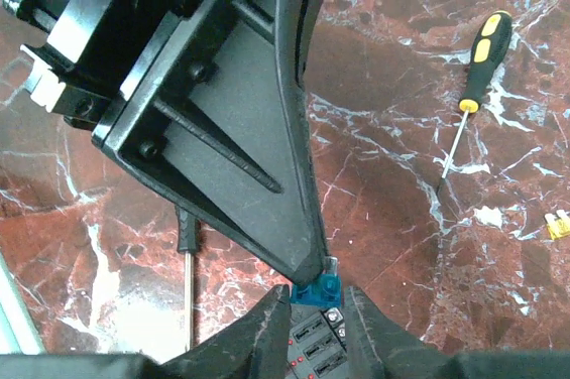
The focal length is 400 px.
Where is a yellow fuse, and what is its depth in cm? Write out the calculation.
Location: (562, 226)
Endpoints: (558, 211), (566, 235)
Span in the image = sqrt((566 - 558)^2 + (235 - 211)^2) = 25 px
True span: about 1.8 cm
Depth = focal length * true span / span in the image = 400 * 1.8 / 25 = 28.8 cm
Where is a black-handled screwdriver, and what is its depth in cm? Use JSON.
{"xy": [490, 45], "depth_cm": 29.8}
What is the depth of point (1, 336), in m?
0.296
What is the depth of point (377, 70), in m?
0.329
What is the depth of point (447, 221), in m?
0.289
